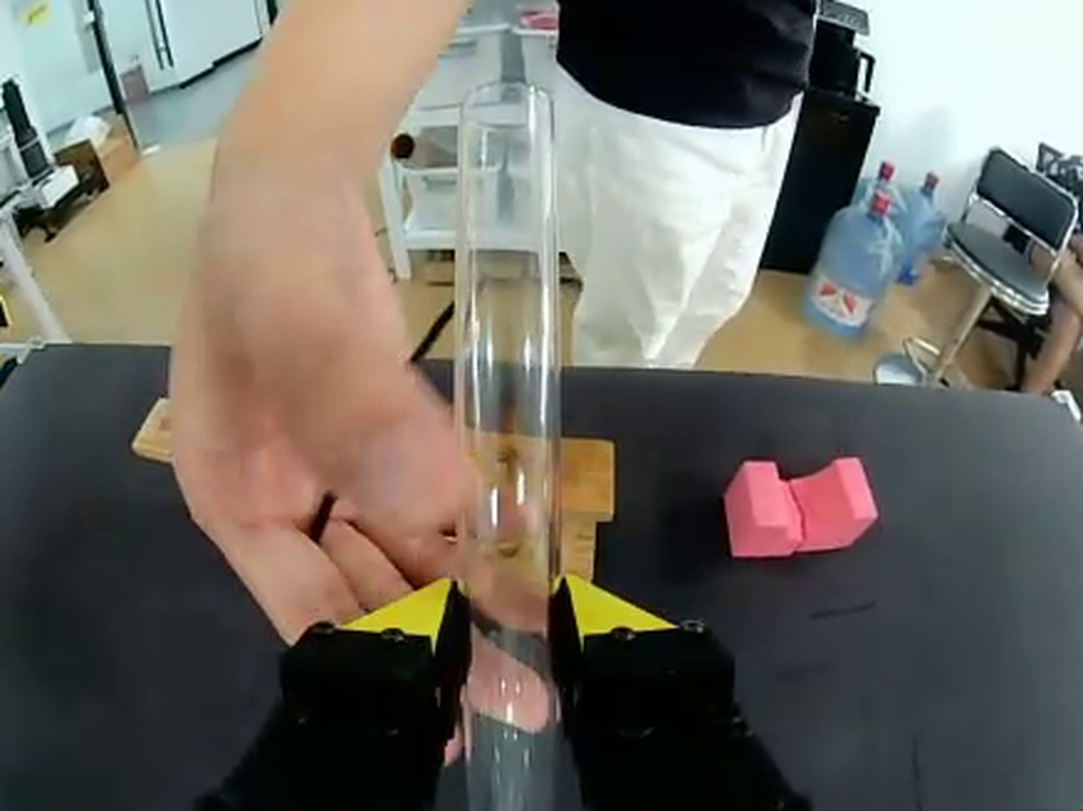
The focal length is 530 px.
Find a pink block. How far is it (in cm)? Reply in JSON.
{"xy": [762, 515], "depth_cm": 24.9}
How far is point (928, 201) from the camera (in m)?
1.428
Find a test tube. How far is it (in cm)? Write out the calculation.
Position in the image: (510, 347)
Endpoints: (475, 495), (557, 495)
Size in the image = 557 - 475 = 82 px
Real size ≈ 1.7 cm
Depth = focal length * real size / size in the image = 530 * 1.7 / 82 = 11.0 cm
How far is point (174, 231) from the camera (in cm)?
204.6
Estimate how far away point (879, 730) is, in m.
0.190
